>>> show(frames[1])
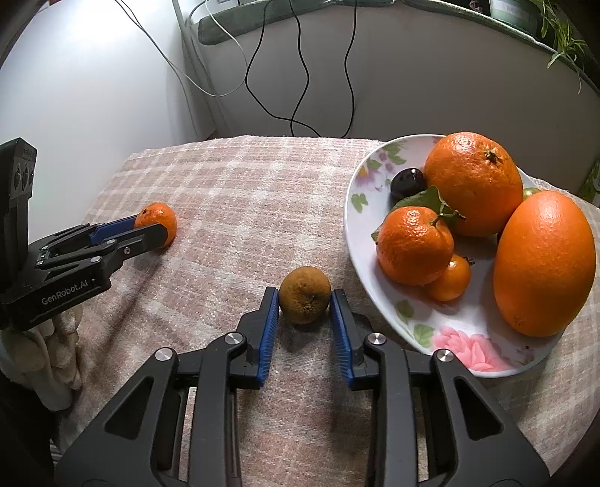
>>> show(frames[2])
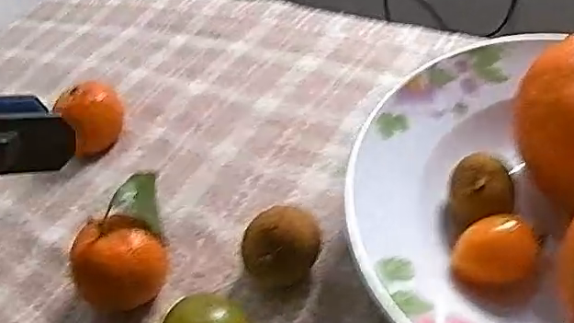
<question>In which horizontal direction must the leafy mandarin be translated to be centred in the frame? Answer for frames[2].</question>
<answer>right</answer>
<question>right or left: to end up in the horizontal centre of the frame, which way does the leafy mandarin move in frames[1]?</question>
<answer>left</answer>
